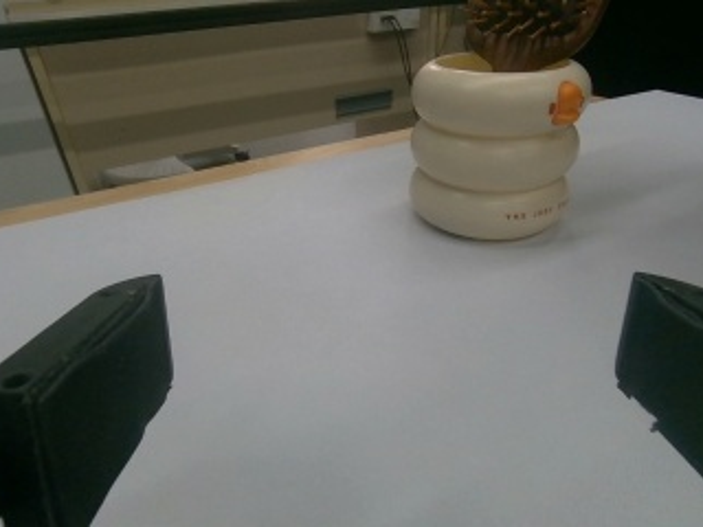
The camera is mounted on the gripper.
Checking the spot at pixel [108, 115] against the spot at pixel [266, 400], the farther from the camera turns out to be the spot at pixel [108, 115].
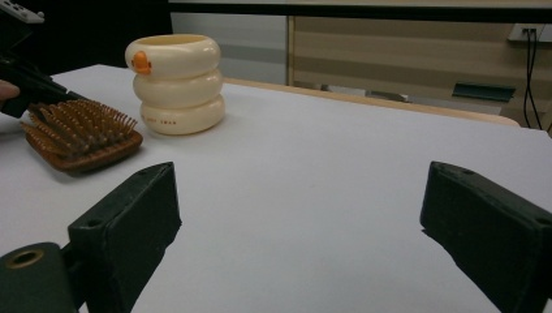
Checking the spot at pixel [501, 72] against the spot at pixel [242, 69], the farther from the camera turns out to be the spot at pixel [242, 69].
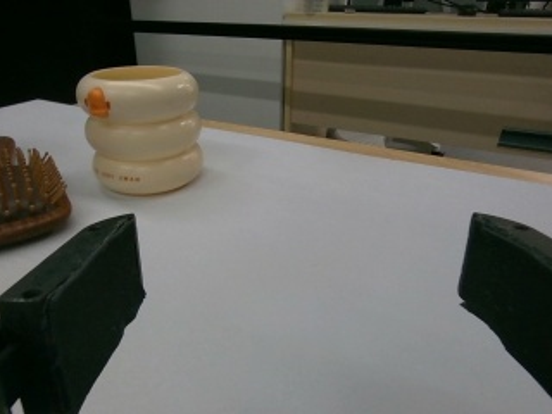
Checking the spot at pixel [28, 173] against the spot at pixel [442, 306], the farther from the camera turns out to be the spot at pixel [28, 173].
